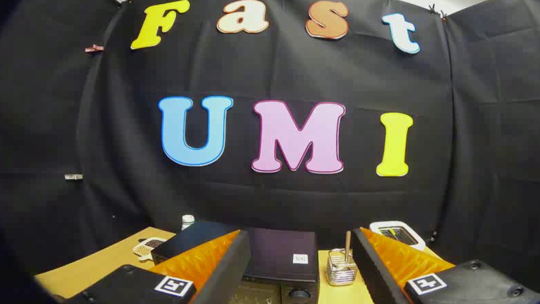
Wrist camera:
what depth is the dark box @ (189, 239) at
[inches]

The dark box @ (189, 239) sits about 17.7 inches away.

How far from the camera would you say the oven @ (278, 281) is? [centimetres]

Its depth is about 31.3 centimetres.

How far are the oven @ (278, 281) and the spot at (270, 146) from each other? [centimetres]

Roughly 60.6 centimetres in a straight line.

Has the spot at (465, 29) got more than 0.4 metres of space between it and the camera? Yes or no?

yes

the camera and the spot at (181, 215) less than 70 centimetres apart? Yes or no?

no

